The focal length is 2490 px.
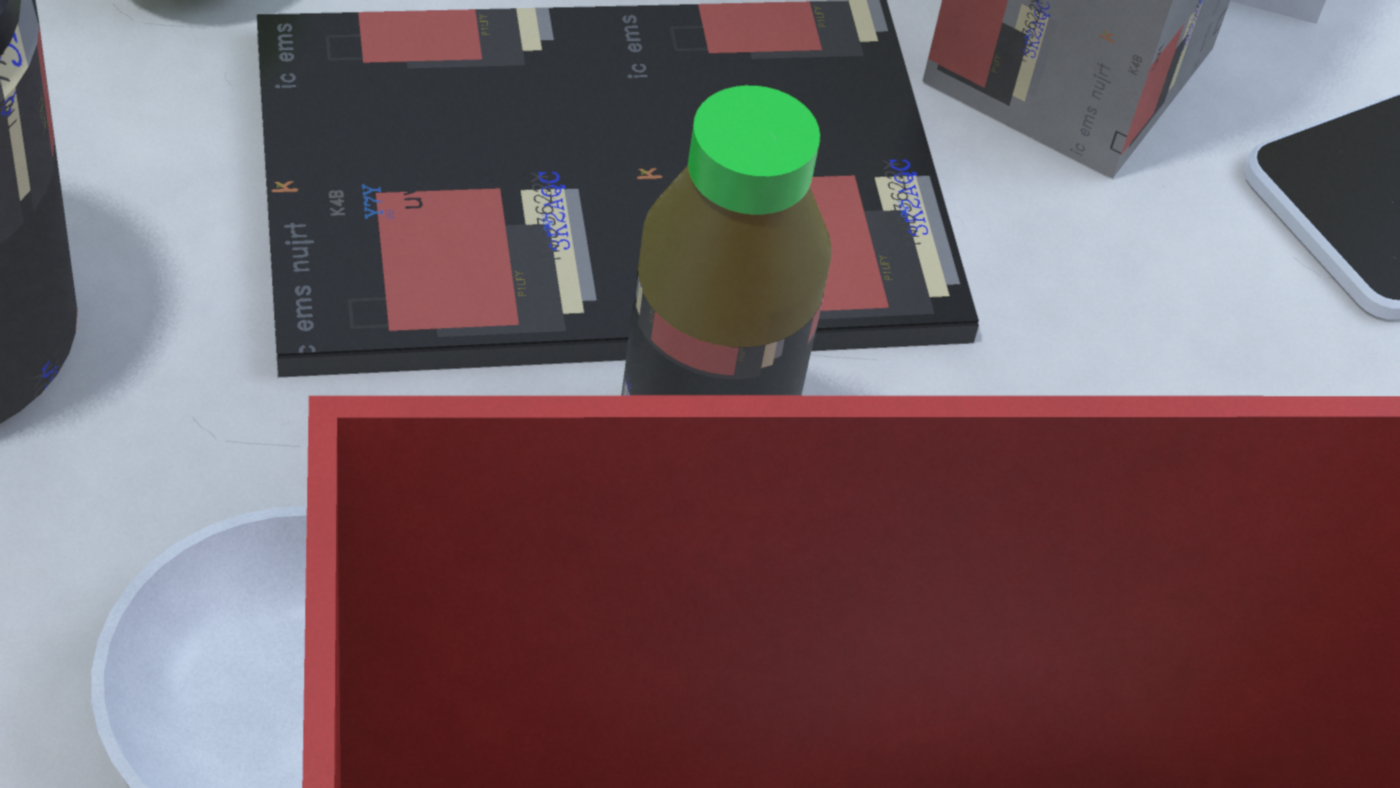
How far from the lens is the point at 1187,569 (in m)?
0.461

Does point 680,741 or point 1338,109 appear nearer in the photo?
point 680,741

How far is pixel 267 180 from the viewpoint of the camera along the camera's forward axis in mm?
722

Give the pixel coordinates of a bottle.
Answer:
[733, 257]

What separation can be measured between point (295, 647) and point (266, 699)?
0.055 feet

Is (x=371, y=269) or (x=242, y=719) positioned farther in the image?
(x=371, y=269)

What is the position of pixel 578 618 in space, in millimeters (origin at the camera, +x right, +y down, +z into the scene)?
(-22, 41, 457)

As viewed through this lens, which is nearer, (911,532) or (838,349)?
(911,532)

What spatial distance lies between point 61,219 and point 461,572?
25.4 centimetres

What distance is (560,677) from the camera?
0.472 meters

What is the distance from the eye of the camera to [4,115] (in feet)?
1.938

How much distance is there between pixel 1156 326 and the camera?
736 millimetres

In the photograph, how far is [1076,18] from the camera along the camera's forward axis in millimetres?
739

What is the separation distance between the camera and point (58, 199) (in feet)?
2.110

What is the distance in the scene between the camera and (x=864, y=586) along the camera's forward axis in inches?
17.97

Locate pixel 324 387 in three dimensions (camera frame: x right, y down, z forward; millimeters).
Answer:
(-104, -2, 688)

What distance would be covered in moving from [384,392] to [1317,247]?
286mm

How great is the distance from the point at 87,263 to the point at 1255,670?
36.8 cm
